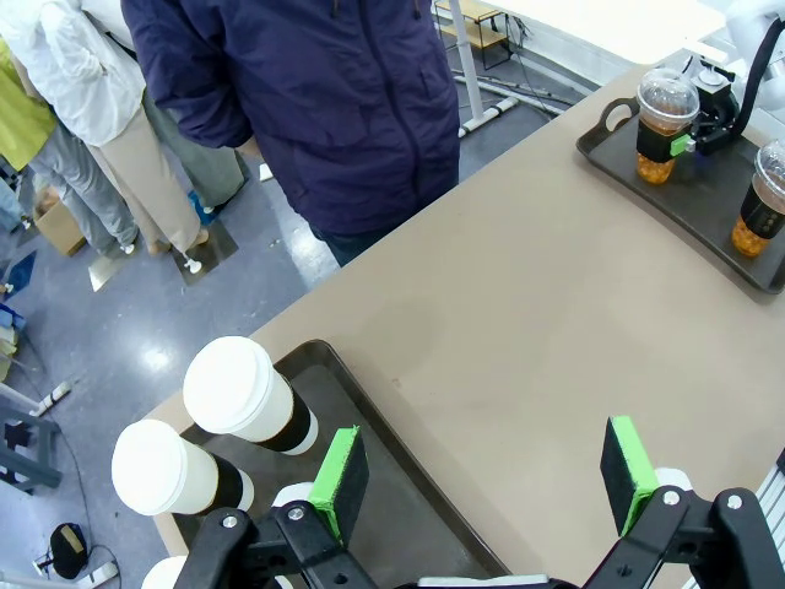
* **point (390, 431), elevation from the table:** 0.016 metres
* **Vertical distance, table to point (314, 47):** 0.260 metres
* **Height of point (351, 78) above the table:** 0.201 metres
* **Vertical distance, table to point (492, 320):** 0.000 metres
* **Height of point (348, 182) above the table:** 0.039 metres
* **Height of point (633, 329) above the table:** 0.000 metres
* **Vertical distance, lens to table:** 0.482 metres
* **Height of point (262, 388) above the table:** 0.151 metres
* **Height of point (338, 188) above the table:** 0.027 metres
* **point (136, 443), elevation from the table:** 0.172 metres
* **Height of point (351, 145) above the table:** 0.101 metres
